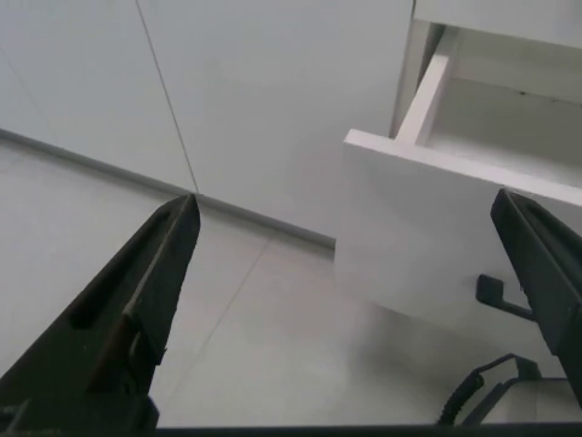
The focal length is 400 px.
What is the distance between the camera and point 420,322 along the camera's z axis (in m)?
0.76

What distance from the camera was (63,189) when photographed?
103.3cm

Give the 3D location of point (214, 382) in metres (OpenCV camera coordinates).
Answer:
(-0.138, 0.292, 0.723)

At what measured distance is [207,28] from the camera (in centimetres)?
56.8

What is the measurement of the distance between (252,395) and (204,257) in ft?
1.03

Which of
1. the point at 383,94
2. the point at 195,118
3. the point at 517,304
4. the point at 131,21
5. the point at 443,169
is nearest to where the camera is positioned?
the point at 443,169

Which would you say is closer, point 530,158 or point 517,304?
point 517,304

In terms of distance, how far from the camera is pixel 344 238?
15.24 inches

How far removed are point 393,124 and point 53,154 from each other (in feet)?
3.14

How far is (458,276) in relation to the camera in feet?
1.17

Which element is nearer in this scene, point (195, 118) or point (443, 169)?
point (443, 169)

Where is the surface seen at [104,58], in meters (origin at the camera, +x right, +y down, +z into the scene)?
(-0.314, -0.269, 0.698)

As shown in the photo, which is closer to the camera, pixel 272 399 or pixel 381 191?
pixel 381 191

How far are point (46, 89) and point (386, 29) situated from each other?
27.67 inches

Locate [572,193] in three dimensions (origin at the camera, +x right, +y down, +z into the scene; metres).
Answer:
(0.192, -0.017, 0.261)

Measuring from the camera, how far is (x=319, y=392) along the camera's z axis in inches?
27.51

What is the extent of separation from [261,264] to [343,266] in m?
0.47

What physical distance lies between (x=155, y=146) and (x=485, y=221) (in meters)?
0.68

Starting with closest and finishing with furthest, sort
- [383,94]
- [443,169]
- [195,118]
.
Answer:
[443,169], [383,94], [195,118]

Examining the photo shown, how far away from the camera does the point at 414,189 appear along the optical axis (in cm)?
30.8

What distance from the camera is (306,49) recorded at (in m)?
0.53

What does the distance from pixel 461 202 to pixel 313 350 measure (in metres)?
0.53

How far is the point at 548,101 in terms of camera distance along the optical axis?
622 mm
